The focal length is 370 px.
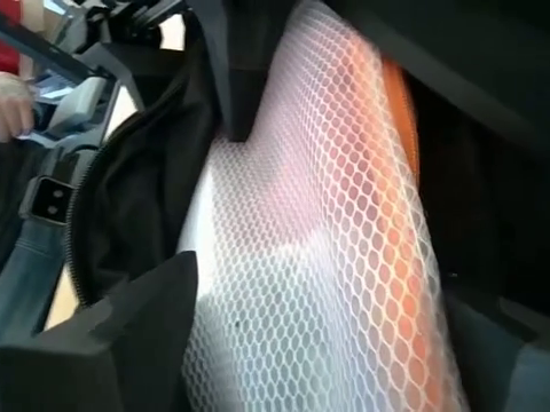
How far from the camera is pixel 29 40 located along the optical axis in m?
1.20

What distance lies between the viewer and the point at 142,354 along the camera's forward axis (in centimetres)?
6.0

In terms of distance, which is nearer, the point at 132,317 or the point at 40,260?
the point at 132,317

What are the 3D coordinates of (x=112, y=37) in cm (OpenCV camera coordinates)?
(-10.1, -10.6, 22.7)

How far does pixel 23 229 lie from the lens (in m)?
0.64

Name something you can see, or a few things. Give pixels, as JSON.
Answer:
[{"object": "person", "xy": [2, 104]}]

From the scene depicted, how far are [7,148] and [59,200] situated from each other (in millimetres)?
419

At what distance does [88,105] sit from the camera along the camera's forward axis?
2.499ft

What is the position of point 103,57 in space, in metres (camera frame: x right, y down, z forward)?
(-0.108, -0.093, 0.228)

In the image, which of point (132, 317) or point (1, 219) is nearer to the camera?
point (132, 317)

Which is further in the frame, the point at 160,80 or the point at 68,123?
the point at 68,123

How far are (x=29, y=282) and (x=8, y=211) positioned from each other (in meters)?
0.15

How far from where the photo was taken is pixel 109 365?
0.05 metres

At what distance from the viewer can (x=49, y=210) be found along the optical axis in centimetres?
37.3

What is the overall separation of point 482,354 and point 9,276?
736 mm

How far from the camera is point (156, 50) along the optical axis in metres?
0.24

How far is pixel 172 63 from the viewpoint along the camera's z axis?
23.7 cm
